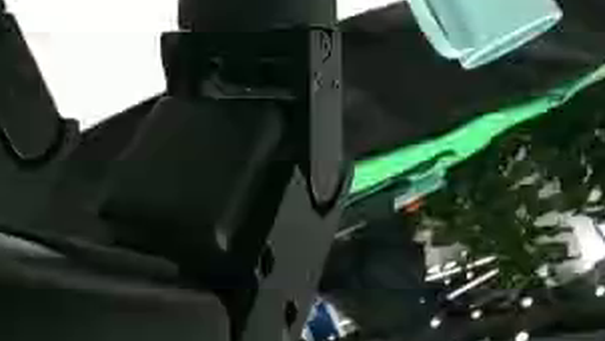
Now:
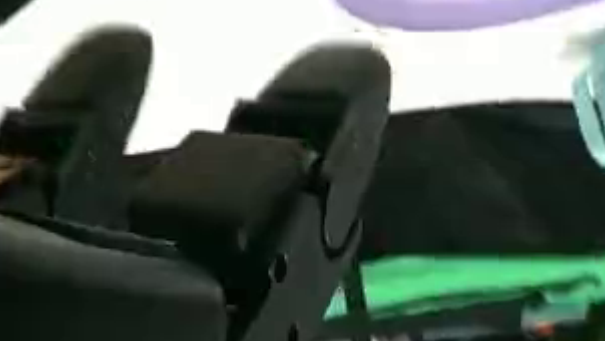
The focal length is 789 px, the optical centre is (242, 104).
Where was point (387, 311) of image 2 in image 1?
hidden
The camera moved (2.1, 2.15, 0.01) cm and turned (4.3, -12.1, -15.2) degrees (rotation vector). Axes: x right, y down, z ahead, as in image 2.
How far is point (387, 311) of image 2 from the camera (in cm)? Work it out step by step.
Match in image 1: hidden, so can't triangulate
Depth by eye ≈ 101.7 cm
